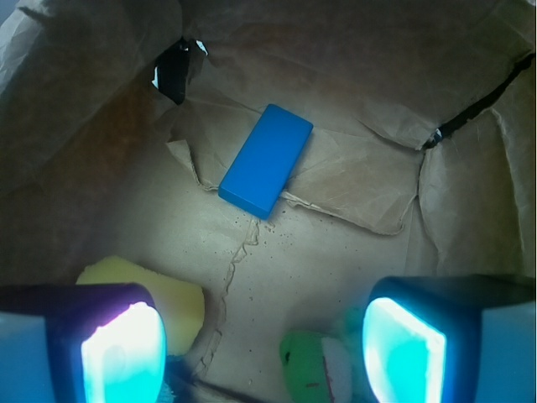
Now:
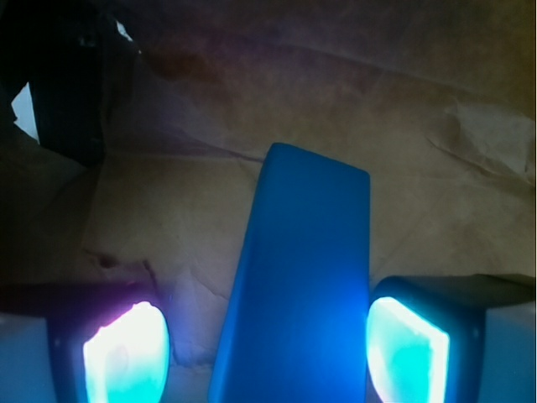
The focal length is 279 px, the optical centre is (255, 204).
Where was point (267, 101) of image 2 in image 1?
[262, 82]
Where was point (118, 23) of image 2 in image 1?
[198, 40]
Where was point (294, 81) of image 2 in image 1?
[276, 73]
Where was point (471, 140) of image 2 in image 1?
[371, 115]
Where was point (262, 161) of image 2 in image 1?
[259, 112]
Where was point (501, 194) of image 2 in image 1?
[392, 150]
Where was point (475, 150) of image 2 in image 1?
[374, 121]
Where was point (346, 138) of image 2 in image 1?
[302, 106]
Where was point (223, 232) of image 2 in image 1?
[231, 141]
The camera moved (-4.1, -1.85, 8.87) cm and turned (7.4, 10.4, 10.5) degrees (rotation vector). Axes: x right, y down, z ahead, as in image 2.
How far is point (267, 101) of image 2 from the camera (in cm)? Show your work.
In image 1: (262, 82)
Lens distortion: small
Without the rotation = (262, 82) rotated by (-7.4, -10.4, -10.5) degrees = (193, 126)
Disparity in x = 193 − 267 = -74 px
Pixels from centre = 193 − 255 = -62 px
Depth = (focal length × move right − pixels from centre × move ahead) ÷ disparity = (279 × (-4.1) − (-62) × 8.87) ÷ (-74) = (-1143.9 − (-549.94)) ÷ (-74) = -593.96 ÷ (-74) = 8.0 cm
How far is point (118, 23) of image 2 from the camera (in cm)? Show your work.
In image 1: (198, 40)
Lens distortion: too large to triangulate
Depth ≈ 6.6 cm
